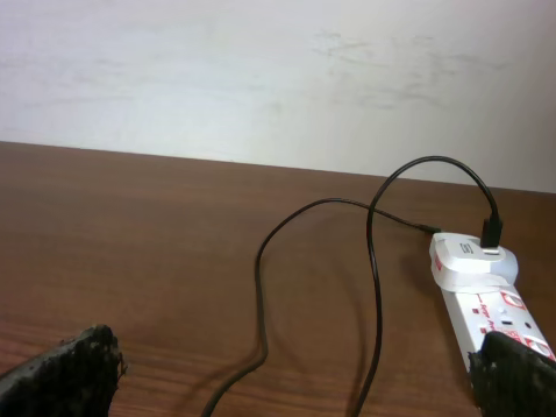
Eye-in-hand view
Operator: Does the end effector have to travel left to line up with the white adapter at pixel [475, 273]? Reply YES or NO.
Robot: NO
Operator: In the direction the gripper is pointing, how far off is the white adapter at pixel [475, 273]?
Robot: 20.9 centimeters
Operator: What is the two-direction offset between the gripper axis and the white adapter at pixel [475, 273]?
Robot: right: 15.4 centimeters / down: 11.9 centimeters
